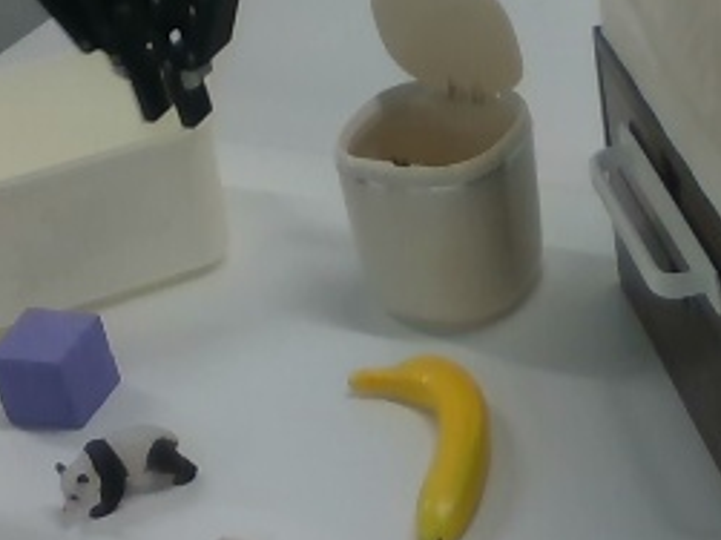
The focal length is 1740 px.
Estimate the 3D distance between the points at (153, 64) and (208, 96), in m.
0.04
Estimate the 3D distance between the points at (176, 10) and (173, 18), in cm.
0.5
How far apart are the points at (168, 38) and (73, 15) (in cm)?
6.3
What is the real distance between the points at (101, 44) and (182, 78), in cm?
5.2
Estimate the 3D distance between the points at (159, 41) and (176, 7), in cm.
2.0
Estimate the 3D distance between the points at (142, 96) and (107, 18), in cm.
5.3
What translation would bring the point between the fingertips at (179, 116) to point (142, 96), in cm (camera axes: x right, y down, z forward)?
-1.8, -1.0, -1.2
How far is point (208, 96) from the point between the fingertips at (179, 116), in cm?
2.7
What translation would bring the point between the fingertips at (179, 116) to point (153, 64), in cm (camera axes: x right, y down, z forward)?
-1.3, -2.8, -0.7
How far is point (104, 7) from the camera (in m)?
0.91
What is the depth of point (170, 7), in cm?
91.9
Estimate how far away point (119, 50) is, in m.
0.94
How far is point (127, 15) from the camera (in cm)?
93.3
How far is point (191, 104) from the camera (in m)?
0.94
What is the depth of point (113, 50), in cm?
93.7
